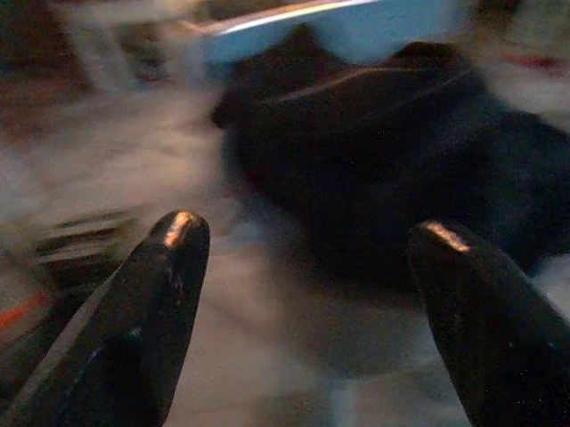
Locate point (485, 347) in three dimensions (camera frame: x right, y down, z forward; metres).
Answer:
(0.037, 0.024, 0.066)

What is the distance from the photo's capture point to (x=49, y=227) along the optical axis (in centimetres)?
88.5

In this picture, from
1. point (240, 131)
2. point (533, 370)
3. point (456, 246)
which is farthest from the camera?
point (240, 131)

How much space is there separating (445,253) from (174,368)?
6.4 cm

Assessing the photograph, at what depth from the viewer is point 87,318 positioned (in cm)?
6.0

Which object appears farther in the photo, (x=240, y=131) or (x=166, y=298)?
(x=240, y=131)

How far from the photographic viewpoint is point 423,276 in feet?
0.302

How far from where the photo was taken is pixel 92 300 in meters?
0.064

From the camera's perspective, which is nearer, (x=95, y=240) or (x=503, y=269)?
(x=503, y=269)

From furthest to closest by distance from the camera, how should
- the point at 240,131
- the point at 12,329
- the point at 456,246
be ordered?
the point at 12,329 > the point at 240,131 > the point at 456,246

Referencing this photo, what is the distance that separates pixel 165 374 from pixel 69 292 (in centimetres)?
96.4

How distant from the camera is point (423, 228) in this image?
0.308 ft

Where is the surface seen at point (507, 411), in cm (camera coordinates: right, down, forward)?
(3.8, 3.4, 6.2)

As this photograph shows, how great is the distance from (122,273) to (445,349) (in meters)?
0.071

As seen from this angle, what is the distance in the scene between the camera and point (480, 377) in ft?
0.221

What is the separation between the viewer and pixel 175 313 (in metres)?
0.069

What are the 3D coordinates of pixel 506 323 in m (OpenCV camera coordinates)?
(0.037, 0.018, 0.061)

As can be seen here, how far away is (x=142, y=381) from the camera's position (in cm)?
6.1

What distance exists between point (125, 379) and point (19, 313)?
1.078 meters

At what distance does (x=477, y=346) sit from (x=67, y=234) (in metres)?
0.981

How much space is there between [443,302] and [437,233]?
0.017 metres

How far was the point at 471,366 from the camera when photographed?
0.070 metres
